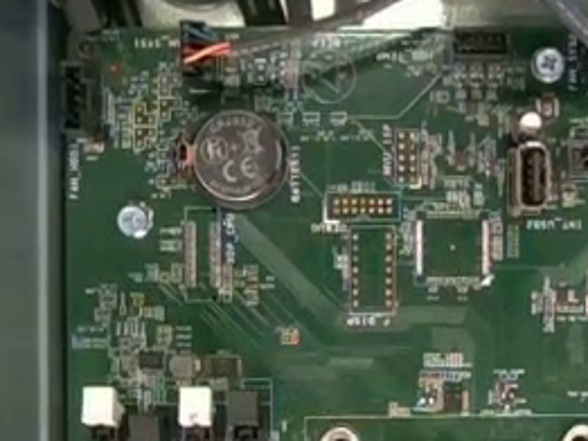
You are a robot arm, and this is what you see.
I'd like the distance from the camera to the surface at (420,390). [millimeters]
About 201 millimeters from the camera.
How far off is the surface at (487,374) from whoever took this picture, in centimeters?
20.0 centimeters.
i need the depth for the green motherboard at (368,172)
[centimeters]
About 20.5 centimeters.
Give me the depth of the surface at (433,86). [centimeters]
It's about 20.4 centimeters away.
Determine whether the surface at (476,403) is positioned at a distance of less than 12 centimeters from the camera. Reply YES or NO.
NO.
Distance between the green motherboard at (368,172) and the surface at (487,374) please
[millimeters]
That's roughly 54 millimeters.
